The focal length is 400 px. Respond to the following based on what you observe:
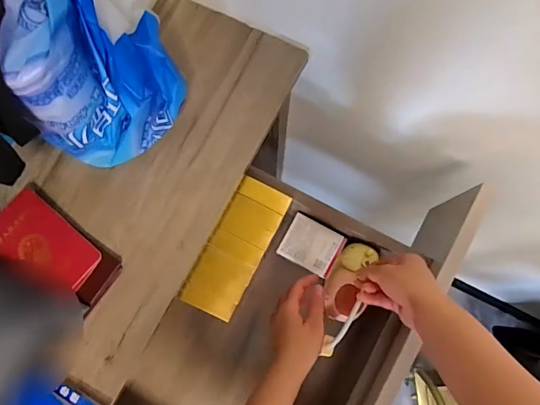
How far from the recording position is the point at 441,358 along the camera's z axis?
1.215ft

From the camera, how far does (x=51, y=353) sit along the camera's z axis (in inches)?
16.97

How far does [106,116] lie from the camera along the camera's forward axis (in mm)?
429

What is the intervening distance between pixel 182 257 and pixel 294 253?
169 mm

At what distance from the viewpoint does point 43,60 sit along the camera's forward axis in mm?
323

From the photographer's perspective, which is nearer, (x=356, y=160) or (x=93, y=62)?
(x=93, y=62)

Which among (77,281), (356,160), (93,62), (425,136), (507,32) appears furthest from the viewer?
(356,160)

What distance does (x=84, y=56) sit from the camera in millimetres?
384

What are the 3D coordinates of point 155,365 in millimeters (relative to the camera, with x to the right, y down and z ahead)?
(-170, 239, 558)

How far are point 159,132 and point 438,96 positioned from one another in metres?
0.358

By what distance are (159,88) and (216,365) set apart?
0.401m

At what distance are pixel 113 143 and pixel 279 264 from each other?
0.301 m

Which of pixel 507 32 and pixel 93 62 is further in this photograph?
pixel 507 32

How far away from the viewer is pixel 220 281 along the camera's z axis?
1.702 feet

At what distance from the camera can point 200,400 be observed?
22.78 inches

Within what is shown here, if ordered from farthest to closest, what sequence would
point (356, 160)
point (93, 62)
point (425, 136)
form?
point (356, 160), point (425, 136), point (93, 62)

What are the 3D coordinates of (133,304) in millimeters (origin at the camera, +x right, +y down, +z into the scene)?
(-165, 122, 459)

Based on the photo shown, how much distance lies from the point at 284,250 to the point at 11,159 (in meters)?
0.351

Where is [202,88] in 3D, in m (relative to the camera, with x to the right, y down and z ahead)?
(-0.086, -0.138, 0.504)

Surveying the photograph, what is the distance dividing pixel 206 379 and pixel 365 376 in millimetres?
237

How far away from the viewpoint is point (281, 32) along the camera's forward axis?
0.536m

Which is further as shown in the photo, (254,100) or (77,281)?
(254,100)

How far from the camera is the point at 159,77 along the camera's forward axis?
17.70 inches
